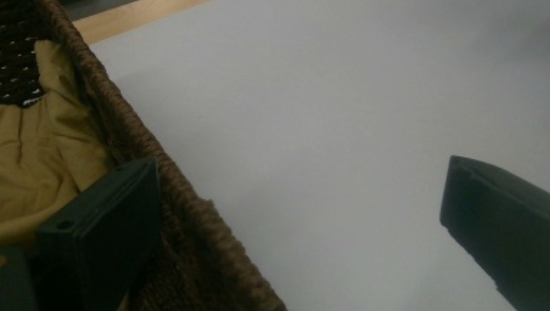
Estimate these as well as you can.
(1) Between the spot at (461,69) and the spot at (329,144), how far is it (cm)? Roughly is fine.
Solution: approximately 19 cm
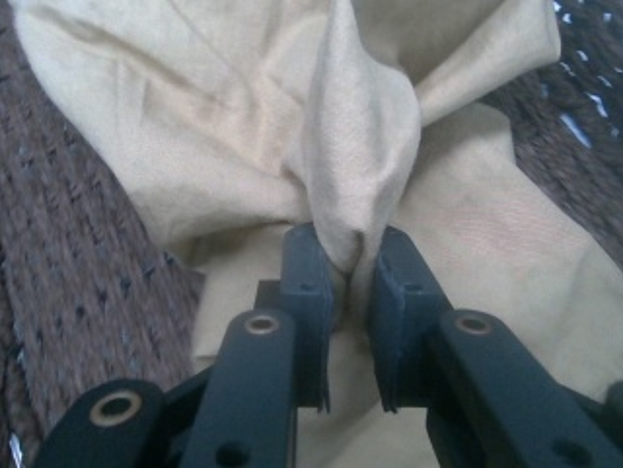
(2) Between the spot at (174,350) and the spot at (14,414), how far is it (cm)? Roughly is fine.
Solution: approximately 7 cm
